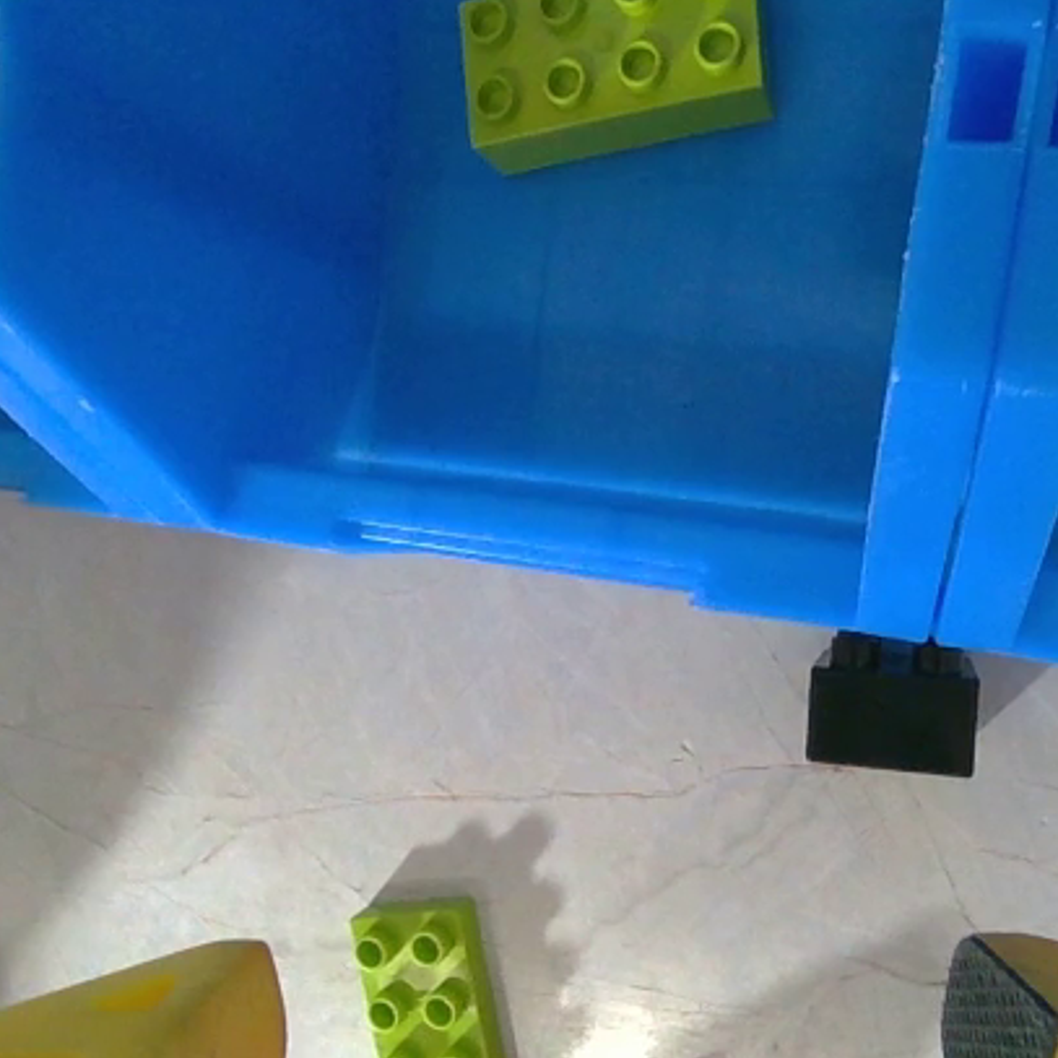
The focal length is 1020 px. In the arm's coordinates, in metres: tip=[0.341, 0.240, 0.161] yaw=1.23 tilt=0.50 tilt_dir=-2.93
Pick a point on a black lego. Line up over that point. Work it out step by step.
Black lego: at (892, 708)
Going straight down, the gripper lands at: (788, 739)
Error right in the image ≈ 0.024 m
Error up in the image ≈ 0.012 m
Image right, in the arm's axes = (cos(yaw), sin(yaw)) = (cos(1.23), sin(1.23)) = (0.334, 0.942)
Image up, in the arm's axes = (-sin(yaw), cos(yaw)) = (-0.942, 0.334)
Move = error right × image right + error up × image up = 0.024 × (0.334, 0.942) + 0.012 × (-0.942, 0.334) = (-0.003, 0.027) m
New position = tip + move = (0.341, 0.240) + (-0.003, 0.027) = (0.338, 0.267) m
Distance to move = √((-0.003)² + 0.027²) = 0.027 m
Lined up already (within 0.02 m)? 0.027 ≥ 0.02, so no
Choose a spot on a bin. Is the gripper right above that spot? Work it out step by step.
Bin: at (1002, 295)
Going straight down, the gripper lands at: (788, 739)
Error right in the image ≈ 0.035 m
Error up in the image ≈ 0.068 m
Image right, in the arm's axes = (cos(yaw), sin(yaw)) = (cos(1.23), sin(1.23)) = (0.334, 0.942)
Image up, in the arm's axes = (-sin(yaw), cos(yaw)) = (-0.942, 0.334)
Move = error right × image right + error up × image up = 0.035 × (0.334, 0.942) + 0.068 × (-0.942, 0.334) = (-0.052, 0.056) m
New position = tip + move = (0.341, 0.240) + (-0.052, 0.056) = (0.289, 0.296) m
Distance to move = √((-0.052)² + 0.056²) = 0.076 m
Lined up (within 0.02 m)? 0.076 ≥ 0.02, so no
